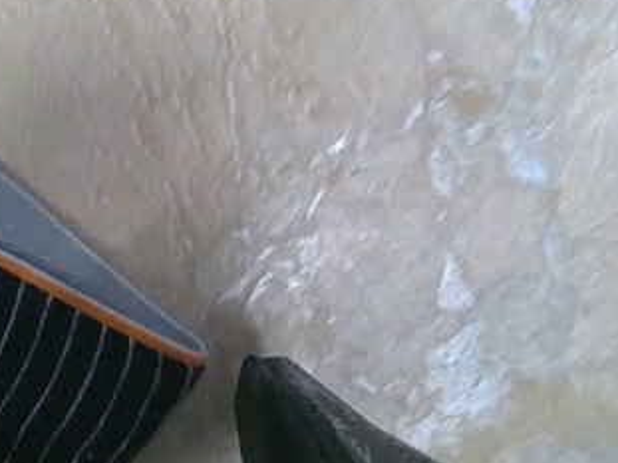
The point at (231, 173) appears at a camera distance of 149 mm.
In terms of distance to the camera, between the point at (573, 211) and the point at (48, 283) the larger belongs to the point at (573, 211).
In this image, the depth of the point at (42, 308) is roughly 142 mm.
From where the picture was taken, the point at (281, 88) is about 148 mm away.
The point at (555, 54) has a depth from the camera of 159 mm.
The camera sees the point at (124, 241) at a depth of 146 mm.
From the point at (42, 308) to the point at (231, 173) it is 40 mm.
